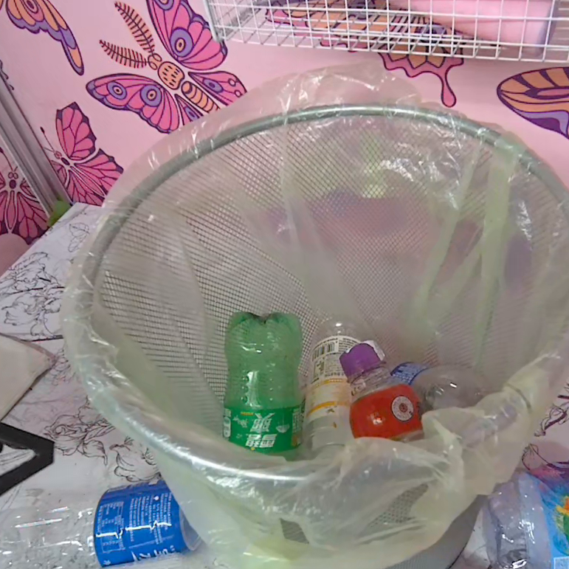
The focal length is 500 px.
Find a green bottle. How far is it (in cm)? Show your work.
Pixel: (260, 339)
Opposite edges: (226, 382), (299, 383)
Size in pixels = sqrt((299 - 226)**2 + (383 - 382)**2) = 73 px
True size ~ 5.5 cm
Depth = focal length * true size / size in pixels = 500 * 5.5 / 73 = 37.7 cm
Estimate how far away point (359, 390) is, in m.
0.372
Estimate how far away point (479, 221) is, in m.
0.339
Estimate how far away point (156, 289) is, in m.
0.315
